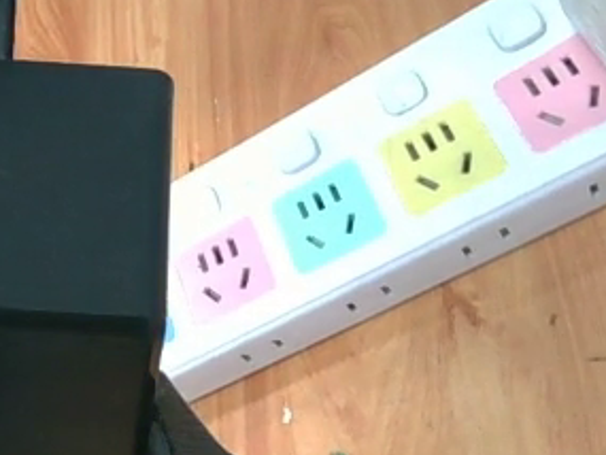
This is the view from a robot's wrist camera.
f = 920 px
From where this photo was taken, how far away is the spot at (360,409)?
roughly 33.2 centimetres

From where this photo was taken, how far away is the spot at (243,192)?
roughly 35.1 centimetres

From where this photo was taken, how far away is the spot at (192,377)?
roughly 33.7 centimetres

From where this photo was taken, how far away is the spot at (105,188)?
roughly 10.9 centimetres

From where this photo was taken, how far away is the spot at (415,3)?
roughly 39.8 centimetres

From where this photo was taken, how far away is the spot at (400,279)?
roughly 32.6 centimetres

